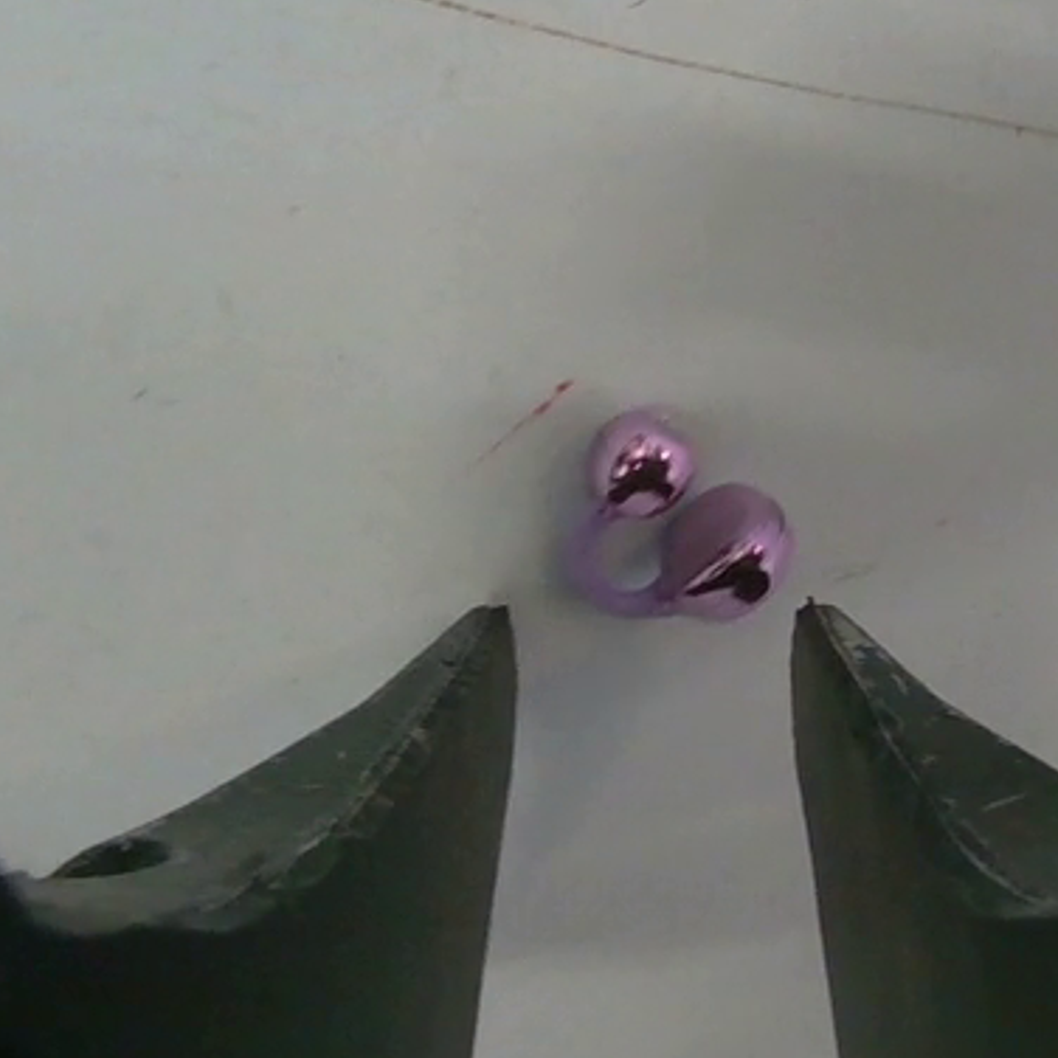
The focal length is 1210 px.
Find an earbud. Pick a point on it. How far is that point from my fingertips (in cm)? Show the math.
Where the fingertips would meet: pixel (647, 631), depth ≈ 14.9 cm
Earbud: pixel (718, 541), depth ≈ 15.0 cm
Forward = object depth − fingertip depth = 15.0 − 14.9 = 0.1 cm
Right of the fingertips ≈ 0.9 cm
Down from the fingertips ≈ -1.1 cm
Distance = √(forward² + right² + down²) = √(0.1² + 0.9² + (-1.1)²) = 1.4 cm
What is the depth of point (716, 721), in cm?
18.0
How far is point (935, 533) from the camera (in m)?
0.188
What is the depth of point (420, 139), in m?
0.121
